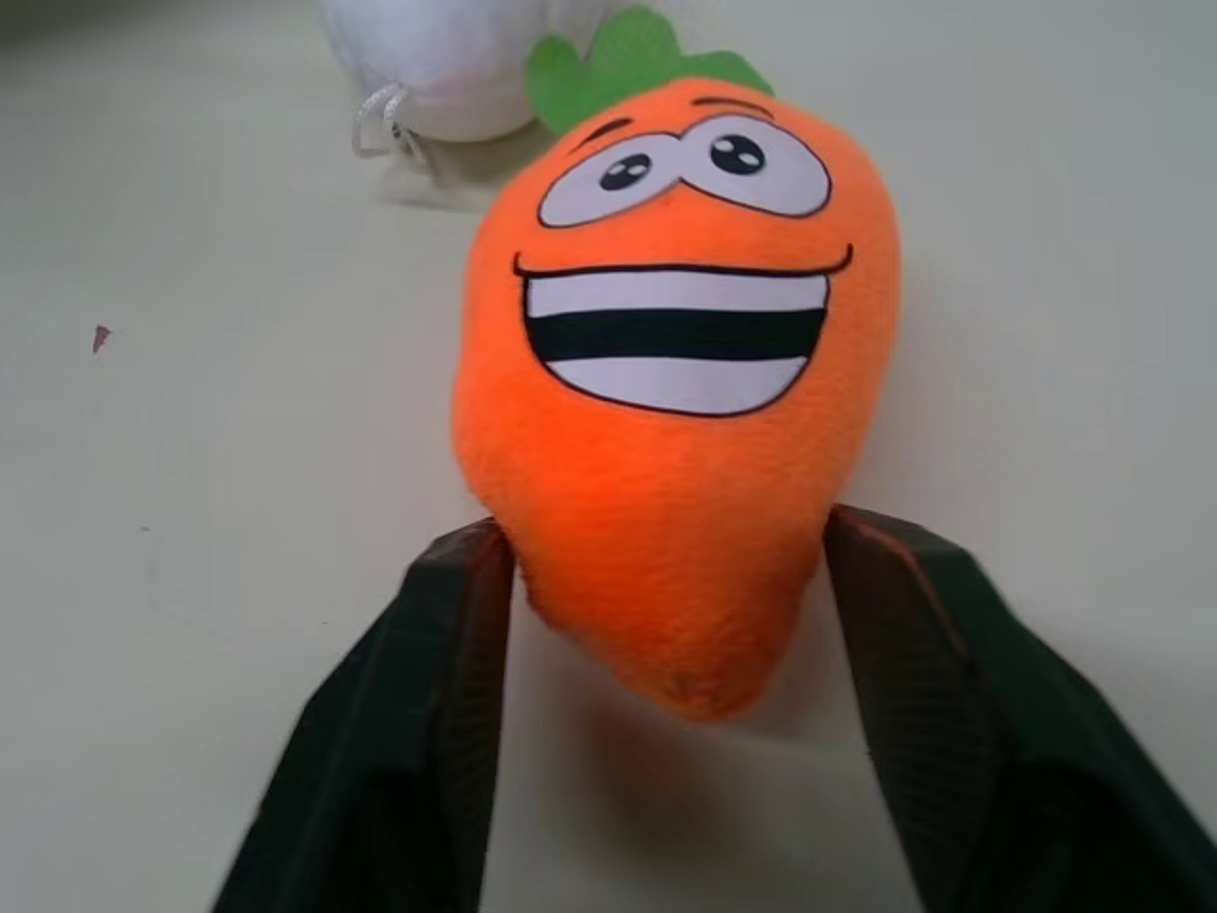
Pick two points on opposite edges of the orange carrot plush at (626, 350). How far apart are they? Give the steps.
Physical size ≈ 5.8 cm
Endpoints: (467, 301), (865, 425)
Apparent size = √((865 - 467)² + (425 - 301)²) = 417 px
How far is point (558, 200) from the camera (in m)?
0.11
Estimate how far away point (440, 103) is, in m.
0.16
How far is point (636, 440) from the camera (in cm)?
8.7
